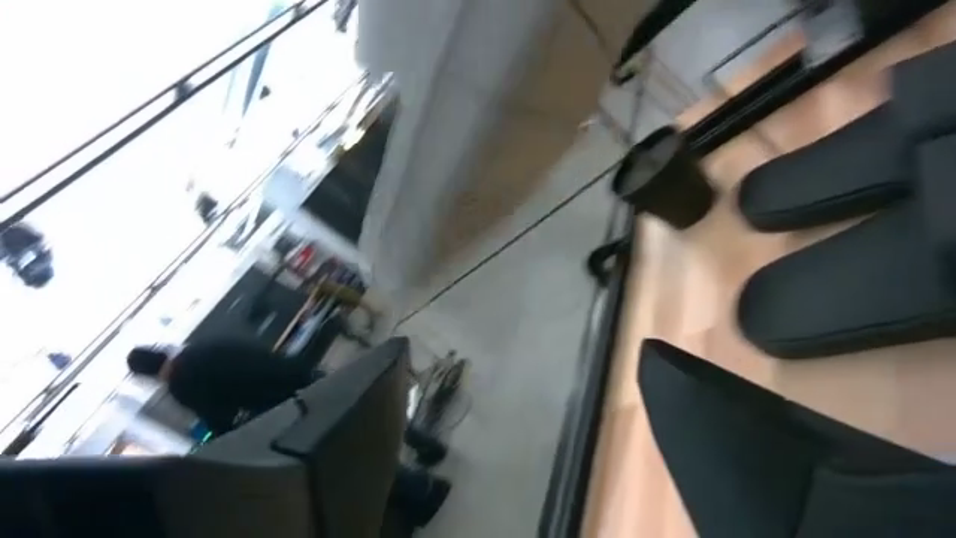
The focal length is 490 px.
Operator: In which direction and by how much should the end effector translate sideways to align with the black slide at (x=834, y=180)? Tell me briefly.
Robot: Roughly 29.3 cm right for the black slide at (x=834, y=180).
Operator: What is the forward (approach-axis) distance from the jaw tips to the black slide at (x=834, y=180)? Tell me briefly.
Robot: Around 32.2 cm to go.
